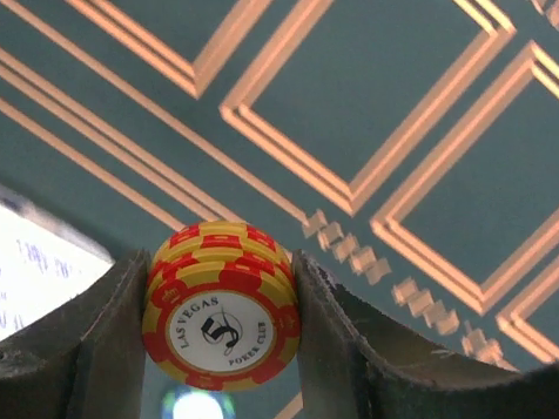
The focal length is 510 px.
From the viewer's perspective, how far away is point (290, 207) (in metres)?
0.24

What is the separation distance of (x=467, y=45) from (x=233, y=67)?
0.337 ft

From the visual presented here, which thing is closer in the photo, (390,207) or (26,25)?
(26,25)

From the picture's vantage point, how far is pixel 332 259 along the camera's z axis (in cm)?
25.7

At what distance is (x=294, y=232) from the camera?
250mm

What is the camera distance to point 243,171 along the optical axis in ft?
0.78

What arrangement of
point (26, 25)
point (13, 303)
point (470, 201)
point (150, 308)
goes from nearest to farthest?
point (150, 308) < point (26, 25) < point (13, 303) < point (470, 201)

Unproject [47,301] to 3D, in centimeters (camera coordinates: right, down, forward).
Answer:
(-10.9, 4.3, 22.9)

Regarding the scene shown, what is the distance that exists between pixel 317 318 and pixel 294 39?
154 mm

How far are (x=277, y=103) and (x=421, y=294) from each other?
0.405 feet

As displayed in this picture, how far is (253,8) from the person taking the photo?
0.696ft

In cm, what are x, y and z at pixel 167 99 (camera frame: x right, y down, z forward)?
(-5.0, -4.9, 22.1)

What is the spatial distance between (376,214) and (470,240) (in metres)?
0.05

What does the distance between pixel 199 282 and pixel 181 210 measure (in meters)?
0.13

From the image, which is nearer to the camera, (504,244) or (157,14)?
(157,14)

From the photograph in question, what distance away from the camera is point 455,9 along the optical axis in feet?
0.73

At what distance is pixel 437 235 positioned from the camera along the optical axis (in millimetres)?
259

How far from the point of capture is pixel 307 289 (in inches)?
4.49

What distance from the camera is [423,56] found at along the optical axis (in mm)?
228

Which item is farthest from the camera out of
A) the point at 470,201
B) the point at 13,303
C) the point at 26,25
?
the point at 470,201

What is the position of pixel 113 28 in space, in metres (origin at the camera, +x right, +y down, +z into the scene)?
(-0.070, -0.076, 0.208)

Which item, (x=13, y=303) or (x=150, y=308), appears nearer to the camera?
(x=150, y=308)

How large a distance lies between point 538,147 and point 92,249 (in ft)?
0.70
